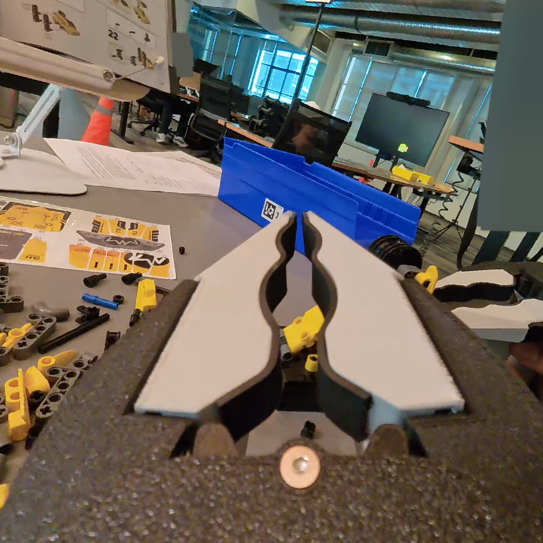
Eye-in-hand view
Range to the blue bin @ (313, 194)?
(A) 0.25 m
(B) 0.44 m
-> (B) 0.44 m
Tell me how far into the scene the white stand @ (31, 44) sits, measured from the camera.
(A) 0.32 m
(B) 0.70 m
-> (A) 0.32 m
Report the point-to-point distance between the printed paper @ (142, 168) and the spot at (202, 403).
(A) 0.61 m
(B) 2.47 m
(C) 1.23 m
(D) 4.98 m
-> (A) 0.61 m
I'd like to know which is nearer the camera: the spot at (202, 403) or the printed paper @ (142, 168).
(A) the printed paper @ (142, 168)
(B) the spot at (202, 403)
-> (B) the spot at (202, 403)
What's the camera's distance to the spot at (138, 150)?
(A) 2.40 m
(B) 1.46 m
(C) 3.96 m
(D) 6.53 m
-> (C) 3.96 m
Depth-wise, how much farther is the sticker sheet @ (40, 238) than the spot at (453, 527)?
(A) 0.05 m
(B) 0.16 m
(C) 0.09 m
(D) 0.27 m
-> (D) 0.27 m
